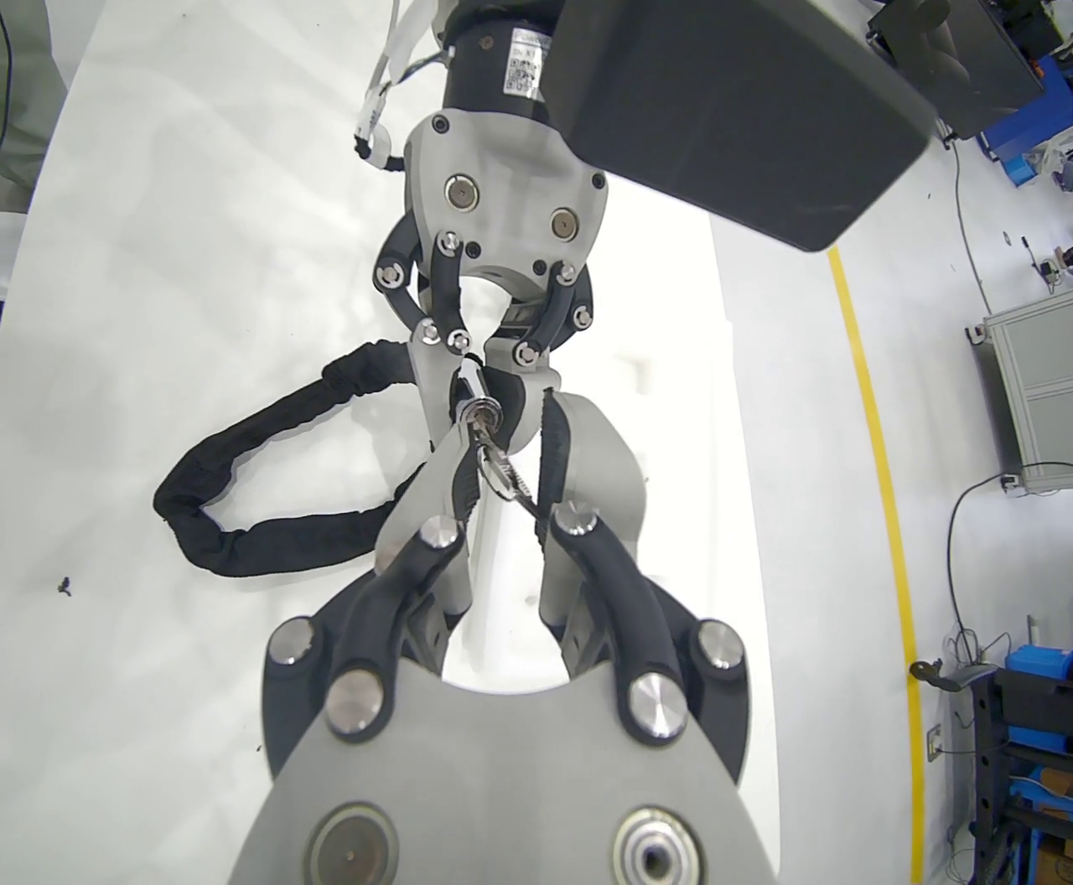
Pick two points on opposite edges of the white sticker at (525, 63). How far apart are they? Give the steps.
True size ≈ 2.1 cm
Edge pixels: (519, 96), (531, 31)
Apparent size = √((531 − 519)² + (96 − 31)²) = 66 px
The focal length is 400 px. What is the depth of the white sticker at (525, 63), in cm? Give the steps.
Distance from the camera = focal length × true size / apparent size = 400 × 2.1 / 66 = 12.7 cm
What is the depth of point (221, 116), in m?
0.303
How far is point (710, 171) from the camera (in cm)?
6.5
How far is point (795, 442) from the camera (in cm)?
129.6
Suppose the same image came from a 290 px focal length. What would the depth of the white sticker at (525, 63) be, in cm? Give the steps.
Distance from the camera = focal length × true size / apparent size = 290 × 2.1 / 66 = 9.2 cm
